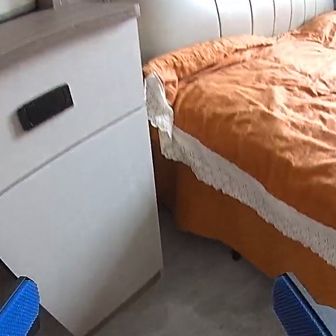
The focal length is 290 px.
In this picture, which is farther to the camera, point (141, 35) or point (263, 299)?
point (263, 299)

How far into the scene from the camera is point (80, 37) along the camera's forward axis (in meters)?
0.32

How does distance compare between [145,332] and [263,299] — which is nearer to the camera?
[145,332]

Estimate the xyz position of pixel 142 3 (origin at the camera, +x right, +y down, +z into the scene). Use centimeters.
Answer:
(-5.6, -39.5, 61.2)

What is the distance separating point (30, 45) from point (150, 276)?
672mm

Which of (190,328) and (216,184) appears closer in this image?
(216,184)

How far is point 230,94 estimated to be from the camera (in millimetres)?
665

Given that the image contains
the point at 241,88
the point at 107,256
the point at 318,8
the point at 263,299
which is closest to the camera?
the point at 107,256

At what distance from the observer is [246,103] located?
0.64 m

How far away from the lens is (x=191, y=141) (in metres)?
0.65

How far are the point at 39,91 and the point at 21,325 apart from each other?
29.4cm

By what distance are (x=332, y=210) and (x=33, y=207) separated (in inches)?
19.91

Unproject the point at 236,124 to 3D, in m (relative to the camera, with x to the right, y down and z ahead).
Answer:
(0.144, -0.092, 0.599)

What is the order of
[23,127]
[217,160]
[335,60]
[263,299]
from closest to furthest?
[23,127] → [217,160] → [263,299] → [335,60]

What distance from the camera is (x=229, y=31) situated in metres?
0.81

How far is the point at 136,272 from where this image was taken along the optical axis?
70.4cm

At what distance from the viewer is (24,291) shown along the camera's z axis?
0.09m

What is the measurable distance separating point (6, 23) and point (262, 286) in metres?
0.96

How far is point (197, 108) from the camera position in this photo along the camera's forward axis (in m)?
0.66

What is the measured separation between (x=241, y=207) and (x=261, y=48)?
0.57 meters

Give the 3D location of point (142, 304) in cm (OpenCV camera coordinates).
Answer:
(-7.5, 40.9, 80.6)

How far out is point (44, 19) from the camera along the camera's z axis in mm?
349

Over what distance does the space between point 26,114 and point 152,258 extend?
0.53 meters
